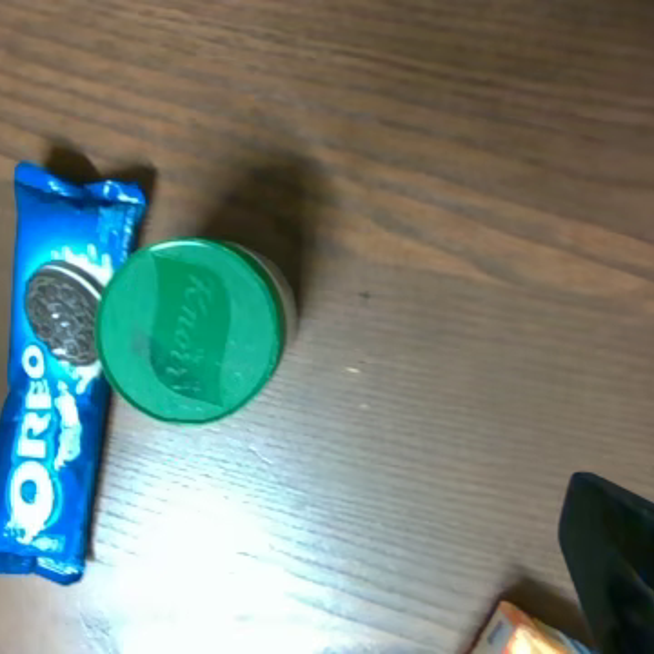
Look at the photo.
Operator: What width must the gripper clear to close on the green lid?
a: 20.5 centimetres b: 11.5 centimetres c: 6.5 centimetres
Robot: c
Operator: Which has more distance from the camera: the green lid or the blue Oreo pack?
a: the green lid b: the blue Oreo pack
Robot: b
